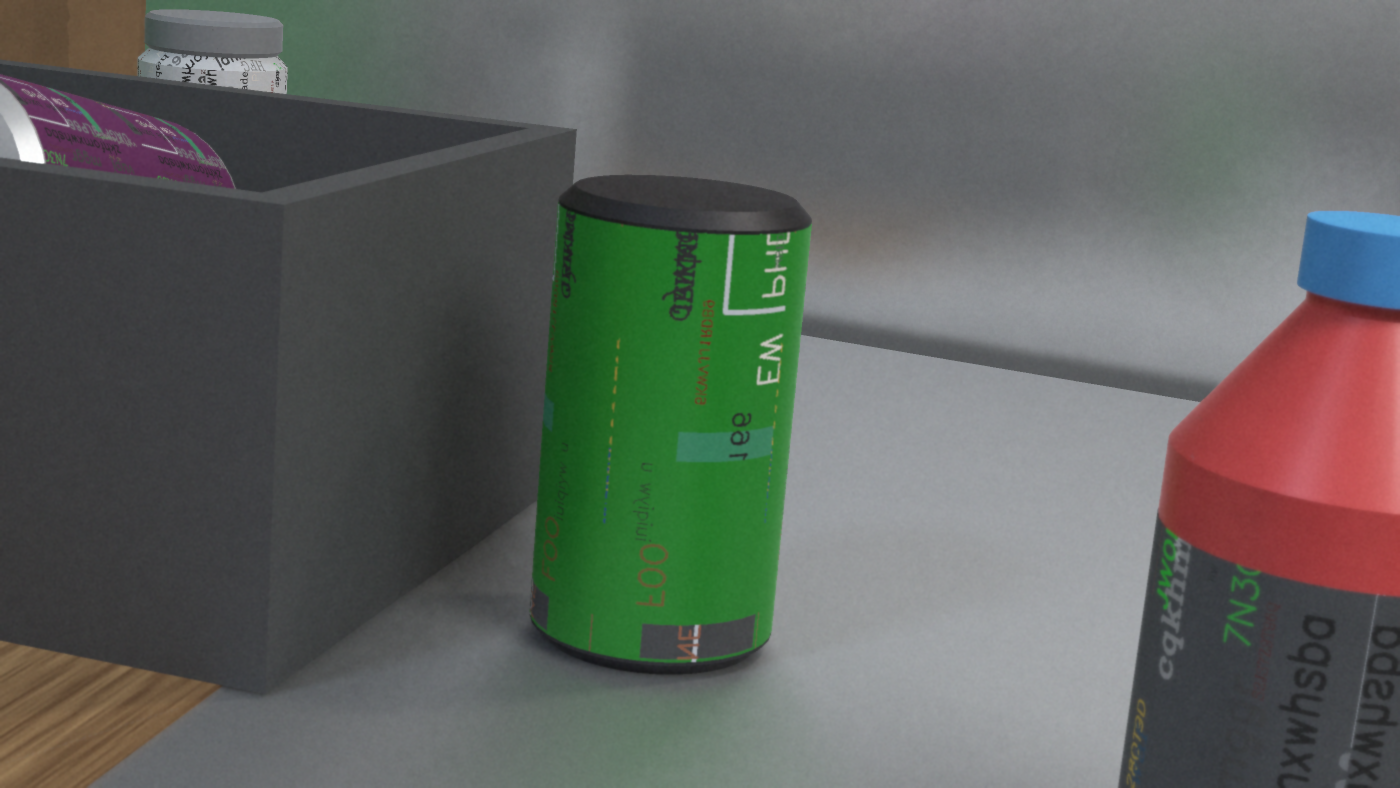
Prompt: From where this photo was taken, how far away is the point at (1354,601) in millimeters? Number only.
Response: 369

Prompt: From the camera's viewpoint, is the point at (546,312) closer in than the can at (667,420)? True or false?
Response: false

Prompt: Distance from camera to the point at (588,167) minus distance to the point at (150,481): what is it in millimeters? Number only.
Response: 524

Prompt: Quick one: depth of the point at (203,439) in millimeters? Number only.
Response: 498

